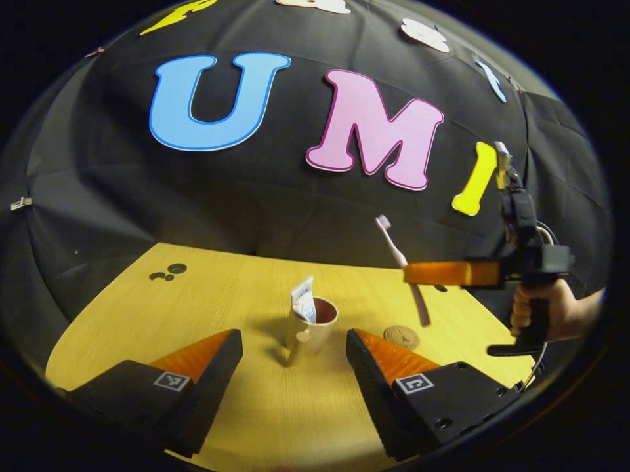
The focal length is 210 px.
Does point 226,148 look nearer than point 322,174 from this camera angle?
Yes

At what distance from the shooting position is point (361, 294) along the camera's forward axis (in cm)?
52.3

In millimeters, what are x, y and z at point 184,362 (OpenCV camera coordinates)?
(-71, 80, 80)

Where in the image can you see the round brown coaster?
(401,336)

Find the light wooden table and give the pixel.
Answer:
(218, 308)

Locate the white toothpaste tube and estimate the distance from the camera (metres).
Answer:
(302,297), 0.290 metres

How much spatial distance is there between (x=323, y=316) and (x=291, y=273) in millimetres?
249

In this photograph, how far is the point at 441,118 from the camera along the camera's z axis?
1.411 ft

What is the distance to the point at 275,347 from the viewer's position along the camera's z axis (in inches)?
12.28

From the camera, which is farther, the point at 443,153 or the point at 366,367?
the point at 443,153

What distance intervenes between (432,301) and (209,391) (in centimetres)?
64.2

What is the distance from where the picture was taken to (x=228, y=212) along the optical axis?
51.0 centimetres

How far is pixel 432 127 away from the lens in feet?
1.457

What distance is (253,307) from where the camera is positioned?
1.311ft

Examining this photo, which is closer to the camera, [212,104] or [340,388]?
[340,388]

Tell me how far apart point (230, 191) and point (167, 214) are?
20.6 centimetres

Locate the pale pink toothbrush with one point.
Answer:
(398,253)

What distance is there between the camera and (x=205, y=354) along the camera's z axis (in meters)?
0.094

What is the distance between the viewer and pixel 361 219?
22.47 inches

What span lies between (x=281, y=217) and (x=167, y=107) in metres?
0.453

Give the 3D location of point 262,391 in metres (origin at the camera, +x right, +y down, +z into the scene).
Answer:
(-0.071, 0.257, 0.219)
